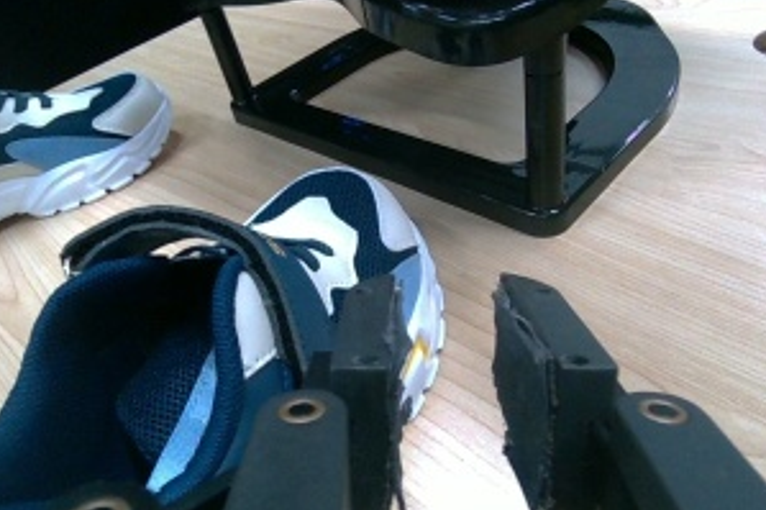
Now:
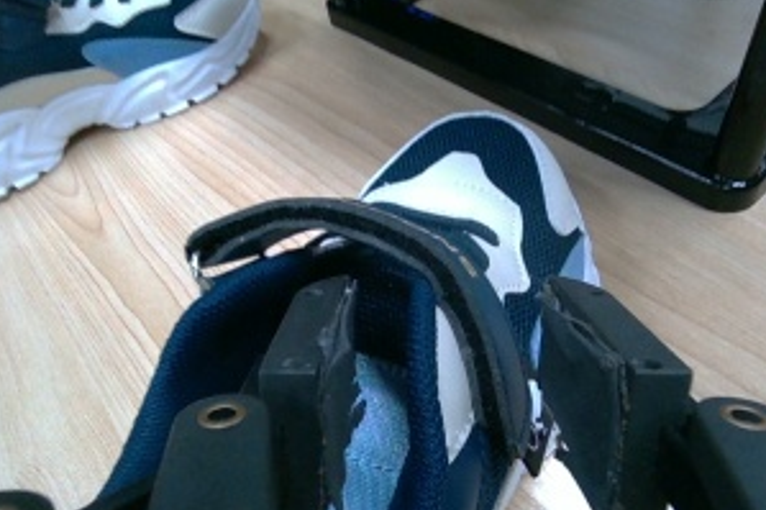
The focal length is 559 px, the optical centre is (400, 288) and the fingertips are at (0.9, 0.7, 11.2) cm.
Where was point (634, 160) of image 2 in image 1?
[474, 203]
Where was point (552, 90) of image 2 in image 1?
[411, 158]
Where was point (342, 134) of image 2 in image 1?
[237, 205]
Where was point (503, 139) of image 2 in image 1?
[349, 185]
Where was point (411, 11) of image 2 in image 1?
[303, 107]
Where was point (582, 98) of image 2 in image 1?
[434, 161]
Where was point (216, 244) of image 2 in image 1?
[84, 250]
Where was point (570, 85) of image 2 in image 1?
[425, 152]
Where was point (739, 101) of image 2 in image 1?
[530, 145]
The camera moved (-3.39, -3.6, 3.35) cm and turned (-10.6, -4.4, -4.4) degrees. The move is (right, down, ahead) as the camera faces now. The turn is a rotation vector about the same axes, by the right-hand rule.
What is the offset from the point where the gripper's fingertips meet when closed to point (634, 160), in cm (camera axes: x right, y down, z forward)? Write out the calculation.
Same point in image 1: (474, 203)
Lens distortion: small
Without the rotation = (474, 203) rotated by (10.6, 4.4, 4.4) degrees = (534, 99)
Parallax in x = 534 - 634 = -100 px
Pixels from centre = 534 - 400 = 134 px
Depth = (focal length * move right - pixels from centre * move ahead) / parallax = (559 * (-3.39) - 134 * 3.35) / (-100) = (-1895.01 - 448.9) / (-100) = -2343.91 / (-100) = 23.4 cm
Right of the camera = (x - centre x) * depth / focal length = (634 - 400) * 23.4 / 559 = 9.8 cm
Down from the camera = (y - centre y) * depth / focal length = (160 - 288) * 23.4 / 559 = -5.4 cm
Offset = (right, down, depth) - fingertips = (9.8, -5.4, 23.4) - (0.9, 0.7, 11.2) = (8.9, -6.1, 12.2) cm
If I closed now, would that point be between the fingertips? no
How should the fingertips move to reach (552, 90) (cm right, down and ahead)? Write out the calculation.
Same point in image 1: (411, 158)
Lens distortion: small
Without the rotation = (411, 158) rotated by (10.6, 4.4, 4.4) degrees = (471, 45)
Parallax in x = 471 - 552 = -81 px
Pixels from centre = 471 - 400 = 71 px
Depth = (focal length * move right - pixels from centre * move ahead) / parallax = (559 * (-3.39) - 71 * 3.35) / (-81) = (-1895.01 - 237.85) / (-81) = -2132.86 / (-81) = 26.3 cm
Right of the camera = (x - centre x) * depth / focal length = (552 - 400) * 26.3 / 559 = 7.2 cm
Down from the camera = (y - centre y) * depth / focal length = (90 - 288) * 26.3 / 559 = -9.3 cm
Offset = (right, down, depth) - fingertips = (7.2, -9.3, 26.3) - (0.9, 0.7, 11.2) = (6.3, -10.0, 15.1) cm
If I closed now, would that point be between the fingertips? no
